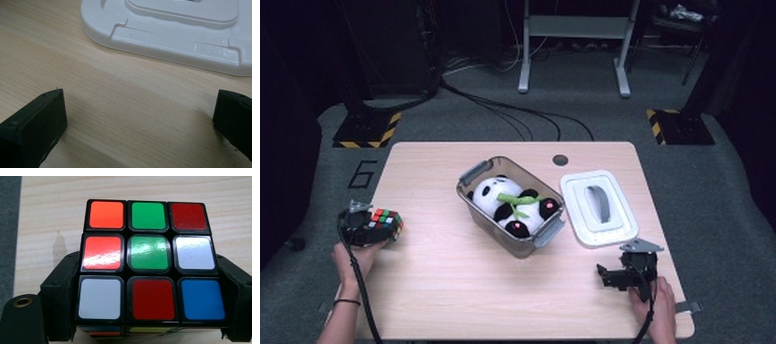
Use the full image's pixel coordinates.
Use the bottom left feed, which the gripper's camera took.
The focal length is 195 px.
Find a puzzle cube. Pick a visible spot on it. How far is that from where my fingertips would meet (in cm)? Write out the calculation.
Where the fingertips would meet: at (143, 268), depth ≈ 11.4 cm
Puzzle cube: at (147, 259), depth ≈ 8.0 cm
Forward = object depth - fingertip depth = 8.0 - 11.4 = -3.4 cm
Right of the fingertips ≈ -0.1 cm
Down from the fingertips ≈ -0.6 cm
Straight-line distance = √(forward² + right² + down²) = √((-3.4)² + (-0.1)² + (-0.6)²) = 3.5 cm
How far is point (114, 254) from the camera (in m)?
0.081
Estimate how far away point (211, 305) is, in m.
0.073
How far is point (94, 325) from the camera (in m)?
0.069
